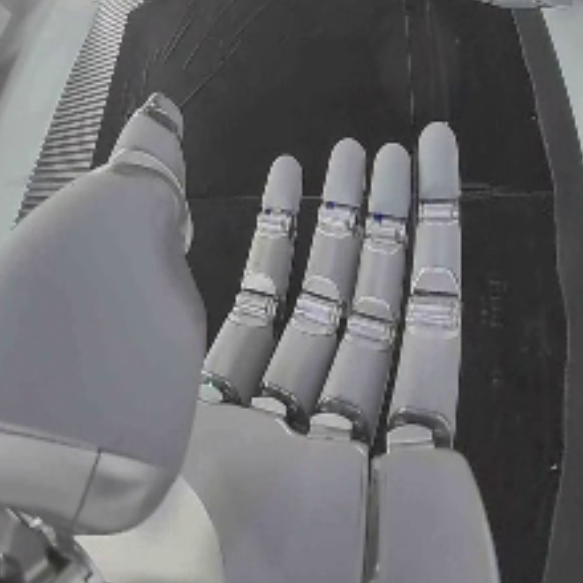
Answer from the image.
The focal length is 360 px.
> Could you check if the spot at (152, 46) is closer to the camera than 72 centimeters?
no
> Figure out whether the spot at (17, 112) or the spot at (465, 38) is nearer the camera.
the spot at (465, 38)
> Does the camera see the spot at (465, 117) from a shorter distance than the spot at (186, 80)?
yes
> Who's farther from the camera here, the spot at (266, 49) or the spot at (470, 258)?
the spot at (266, 49)
